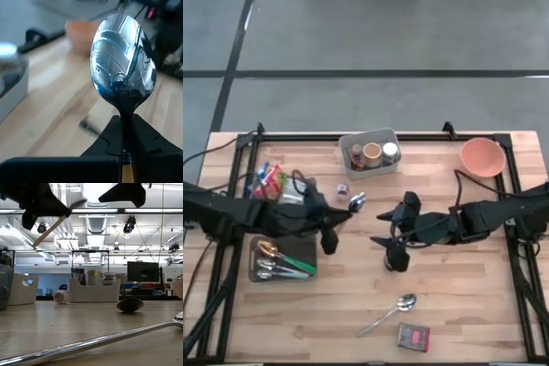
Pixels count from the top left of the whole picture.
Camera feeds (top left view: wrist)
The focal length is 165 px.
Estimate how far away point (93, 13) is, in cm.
369.0
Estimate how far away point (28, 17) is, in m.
2.80
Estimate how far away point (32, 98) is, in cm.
37.8
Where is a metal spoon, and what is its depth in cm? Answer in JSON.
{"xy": [122, 60], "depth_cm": 9.7}
